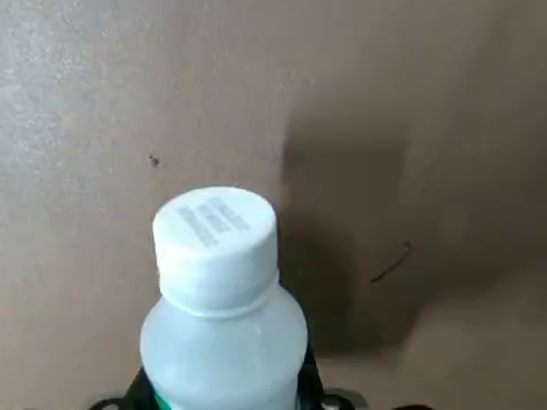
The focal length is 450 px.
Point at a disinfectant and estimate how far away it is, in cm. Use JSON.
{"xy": [216, 274], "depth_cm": 9.5}
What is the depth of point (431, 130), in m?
0.12
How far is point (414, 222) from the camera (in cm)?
14.1
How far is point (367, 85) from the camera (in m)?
0.12
